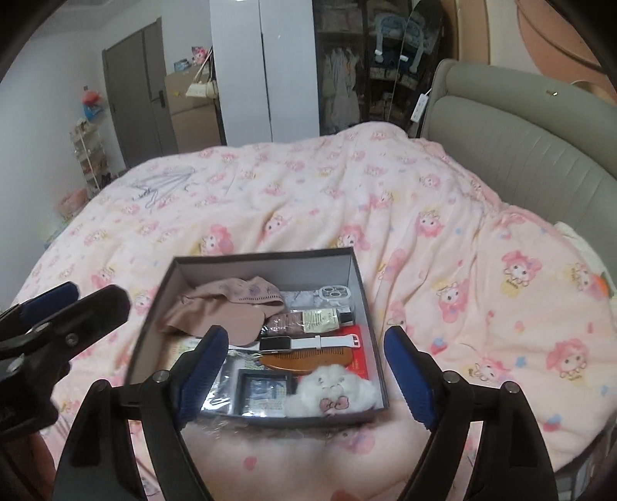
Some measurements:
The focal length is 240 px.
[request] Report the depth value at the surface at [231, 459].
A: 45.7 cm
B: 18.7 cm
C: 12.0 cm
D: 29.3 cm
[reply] B: 18.7 cm
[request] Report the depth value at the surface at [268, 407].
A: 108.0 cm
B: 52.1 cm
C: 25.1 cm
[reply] C: 25.1 cm
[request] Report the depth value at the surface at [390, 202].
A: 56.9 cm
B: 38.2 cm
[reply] A: 56.9 cm
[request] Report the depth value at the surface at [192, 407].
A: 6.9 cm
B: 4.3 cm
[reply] A: 6.9 cm
